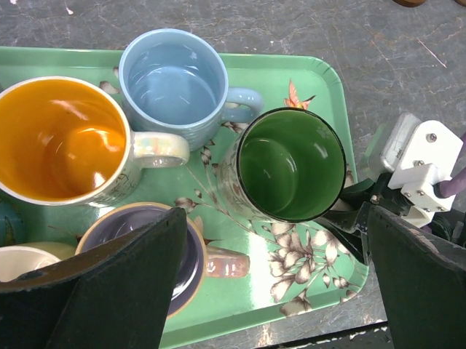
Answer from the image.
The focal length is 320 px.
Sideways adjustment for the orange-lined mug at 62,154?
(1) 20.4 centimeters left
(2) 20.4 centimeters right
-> 1
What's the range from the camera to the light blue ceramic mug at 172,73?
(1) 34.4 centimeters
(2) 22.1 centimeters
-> 1
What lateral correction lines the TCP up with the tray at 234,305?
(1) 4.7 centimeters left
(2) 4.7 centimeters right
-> 1
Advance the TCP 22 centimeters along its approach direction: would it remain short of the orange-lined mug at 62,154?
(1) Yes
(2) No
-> 2
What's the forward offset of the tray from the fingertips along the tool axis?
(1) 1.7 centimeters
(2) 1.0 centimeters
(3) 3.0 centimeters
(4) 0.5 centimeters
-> 3
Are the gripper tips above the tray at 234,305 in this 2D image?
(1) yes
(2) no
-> 1
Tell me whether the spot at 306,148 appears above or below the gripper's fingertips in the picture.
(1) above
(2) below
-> 1
